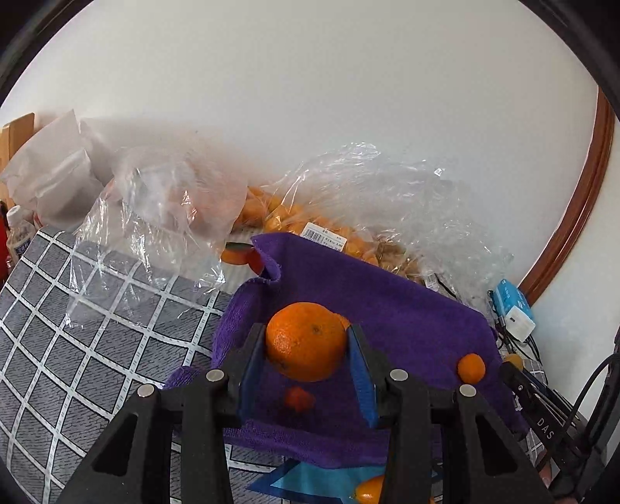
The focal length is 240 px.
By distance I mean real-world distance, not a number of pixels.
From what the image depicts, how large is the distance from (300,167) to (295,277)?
0.16 metres

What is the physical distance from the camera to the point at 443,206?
346mm

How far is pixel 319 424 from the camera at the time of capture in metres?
0.15

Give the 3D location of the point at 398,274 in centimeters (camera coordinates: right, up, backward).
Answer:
(12.7, -0.7, -31.0)

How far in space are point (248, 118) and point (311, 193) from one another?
0.16 meters

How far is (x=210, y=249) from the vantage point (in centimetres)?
19.8

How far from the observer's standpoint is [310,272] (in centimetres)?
26.2

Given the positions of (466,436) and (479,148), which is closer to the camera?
(466,436)

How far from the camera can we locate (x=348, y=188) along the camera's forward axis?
0.32m

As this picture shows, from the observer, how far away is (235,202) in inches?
10.04

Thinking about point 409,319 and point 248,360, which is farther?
point 409,319

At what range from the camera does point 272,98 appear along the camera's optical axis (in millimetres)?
287

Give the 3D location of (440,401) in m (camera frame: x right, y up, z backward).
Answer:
(0.046, -0.045, -0.063)

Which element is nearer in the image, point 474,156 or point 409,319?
point 409,319

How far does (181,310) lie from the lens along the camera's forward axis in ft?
0.60

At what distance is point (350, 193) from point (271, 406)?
0.29 meters

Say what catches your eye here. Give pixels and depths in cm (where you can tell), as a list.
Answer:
- grey checked cloth [78, 329]
- bottle [18, 232]
- purple towel [388, 306]: 27.8 cm
- blurred red fruit [298, 399]: 14.3 cm

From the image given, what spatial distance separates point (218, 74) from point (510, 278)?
0.80m
